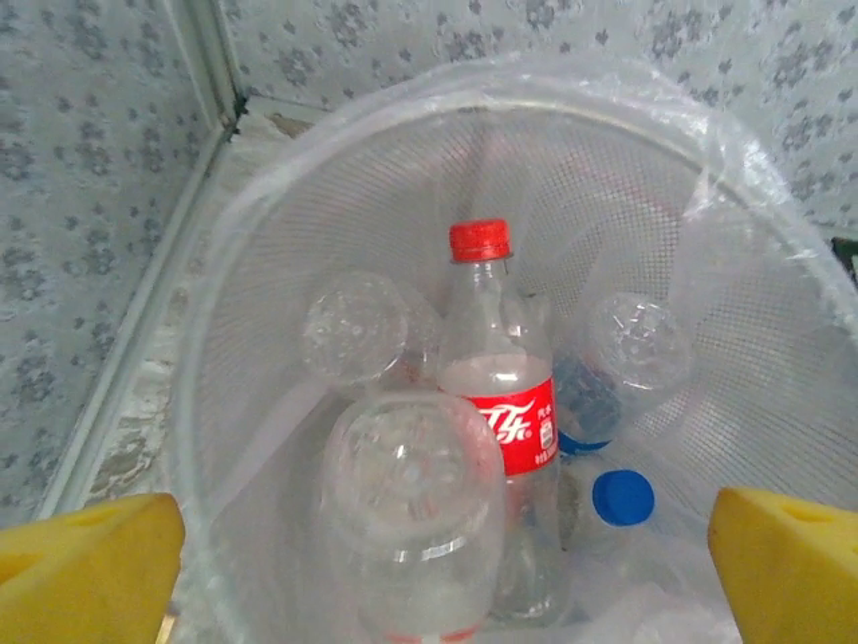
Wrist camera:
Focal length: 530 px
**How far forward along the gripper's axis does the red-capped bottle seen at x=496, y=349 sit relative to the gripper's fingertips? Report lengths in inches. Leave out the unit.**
6.6

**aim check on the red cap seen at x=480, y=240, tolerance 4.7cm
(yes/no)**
Yes

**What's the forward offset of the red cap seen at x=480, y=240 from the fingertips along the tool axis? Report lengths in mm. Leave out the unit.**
183

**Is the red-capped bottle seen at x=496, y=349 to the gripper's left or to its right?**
right

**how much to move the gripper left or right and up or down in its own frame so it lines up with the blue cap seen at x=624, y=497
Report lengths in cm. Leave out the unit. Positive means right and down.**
(10.2, 14.2)

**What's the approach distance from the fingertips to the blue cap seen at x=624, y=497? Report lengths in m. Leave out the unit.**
0.154

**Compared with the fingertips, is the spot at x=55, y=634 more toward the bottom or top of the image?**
Bottom

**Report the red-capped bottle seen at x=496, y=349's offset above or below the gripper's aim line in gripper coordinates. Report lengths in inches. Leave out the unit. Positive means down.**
2.2

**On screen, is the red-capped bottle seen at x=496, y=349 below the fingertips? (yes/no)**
No

